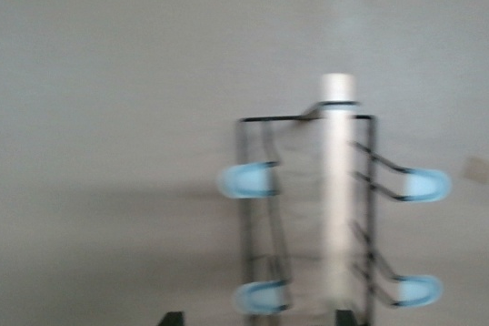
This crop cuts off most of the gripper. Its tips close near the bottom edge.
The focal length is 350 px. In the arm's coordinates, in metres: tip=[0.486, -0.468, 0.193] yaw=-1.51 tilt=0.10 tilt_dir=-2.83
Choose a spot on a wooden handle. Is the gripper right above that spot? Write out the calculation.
Wooden handle: at (336, 196)
Spot straight below the gripper: (263, 278)
Gap right in the picture ≈ 0.039 m
Gap up in the picture ≈ 0.057 m
Picture right, in the arm's axes = (cos(yaw), sin(yaw)) = (cos(-1.51), sin(-1.51)) = (0.061, -0.998)
Picture up, in the arm's axes = (-sin(yaw), cos(yaw)) = (0.998, 0.061)
Move = gap right · picture right + gap up · picture up = 0.039 · (0.061, -0.998) + 0.057 · (0.998, 0.061) = (0.059, -0.035) m
Goal = tip + move = (0.486, -0.468) + (0.059, -0.035) = (0.545, -0.503) m
Length of the move = √(0.059² + (-0.035)²) = 0.069 m
Lined up (within 0.02 m)? 0.069 ≥ 0.02, so no
